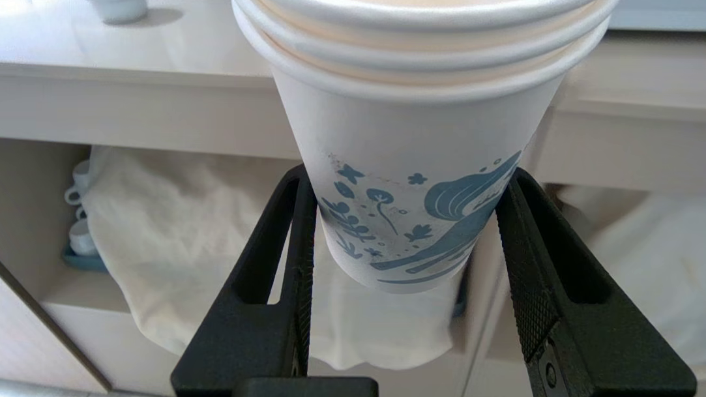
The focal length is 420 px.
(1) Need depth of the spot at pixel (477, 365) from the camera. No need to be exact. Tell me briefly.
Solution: Maybe 0.73 m.
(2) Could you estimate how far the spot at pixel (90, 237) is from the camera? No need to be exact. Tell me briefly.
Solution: Estimated at 0.85 m.
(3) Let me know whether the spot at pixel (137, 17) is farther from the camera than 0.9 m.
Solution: No.
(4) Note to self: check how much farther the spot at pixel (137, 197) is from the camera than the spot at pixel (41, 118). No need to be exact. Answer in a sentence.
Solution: The spot at pixel (137, 197) is farther by 0.27 m.
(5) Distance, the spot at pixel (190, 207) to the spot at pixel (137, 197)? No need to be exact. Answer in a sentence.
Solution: I get 0.11 m.
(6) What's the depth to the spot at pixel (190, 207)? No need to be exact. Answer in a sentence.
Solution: That's 0.76 m.
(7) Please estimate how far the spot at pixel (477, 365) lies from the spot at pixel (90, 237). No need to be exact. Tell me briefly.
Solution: roughly 0.76 m
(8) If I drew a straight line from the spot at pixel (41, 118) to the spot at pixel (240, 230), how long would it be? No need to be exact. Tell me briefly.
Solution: Estimated: 0.31 m.
